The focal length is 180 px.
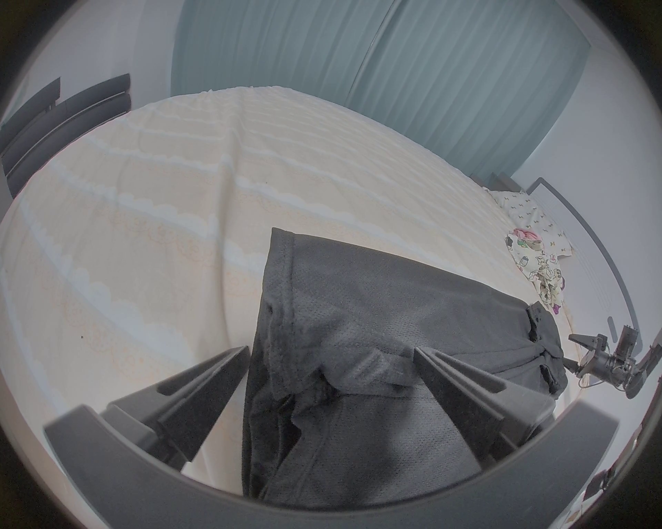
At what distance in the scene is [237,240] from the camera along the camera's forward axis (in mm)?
115

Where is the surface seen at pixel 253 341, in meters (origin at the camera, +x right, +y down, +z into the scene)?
(-0.040, 0.040, 0.085)

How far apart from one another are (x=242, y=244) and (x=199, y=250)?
0.029m

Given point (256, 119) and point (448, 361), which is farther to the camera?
point (256, 119)

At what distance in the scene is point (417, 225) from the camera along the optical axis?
0.730ft

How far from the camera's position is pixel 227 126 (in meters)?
0.198

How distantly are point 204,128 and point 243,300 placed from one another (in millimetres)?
294

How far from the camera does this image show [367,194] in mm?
218

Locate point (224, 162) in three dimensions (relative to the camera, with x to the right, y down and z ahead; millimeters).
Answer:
(-106, -103, 148)

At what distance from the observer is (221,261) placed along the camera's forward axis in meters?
0.101

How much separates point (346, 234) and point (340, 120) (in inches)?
22.13

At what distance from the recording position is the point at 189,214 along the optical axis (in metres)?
0.111

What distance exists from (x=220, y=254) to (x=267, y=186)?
90 mm

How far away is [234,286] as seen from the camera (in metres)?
0.097

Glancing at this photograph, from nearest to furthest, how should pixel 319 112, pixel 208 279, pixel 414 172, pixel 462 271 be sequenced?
pixel 208 279 < pixel 462 271 < pixel 414 172 < pixel 319 112

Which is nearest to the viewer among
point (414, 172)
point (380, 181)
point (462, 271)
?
point (462, 271)

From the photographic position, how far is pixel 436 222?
0.830 feet

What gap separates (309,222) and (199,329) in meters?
0.114

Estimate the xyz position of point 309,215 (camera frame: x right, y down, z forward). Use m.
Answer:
(-0.019, -0.044, 0.156)

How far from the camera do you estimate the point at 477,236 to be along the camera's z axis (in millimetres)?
311

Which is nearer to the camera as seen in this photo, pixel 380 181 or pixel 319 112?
pixel 380 181

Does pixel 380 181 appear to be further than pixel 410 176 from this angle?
No

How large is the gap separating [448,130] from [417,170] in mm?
1244
